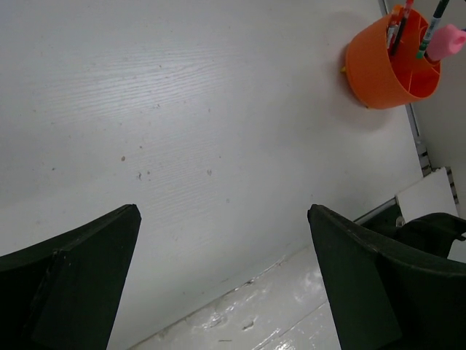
Please report the distance between the fingertips and the tub located at (378, 70). Roughly is fine.
410 mm
camera to the pink-capped cylinder located at (449, 39) distance pls
Roughly is fine.
394 mm
Give the horizontal offset in the image from the fingertips to the pink-capped cylinder located at (449, 39). Roughly is fine.
306 mm right
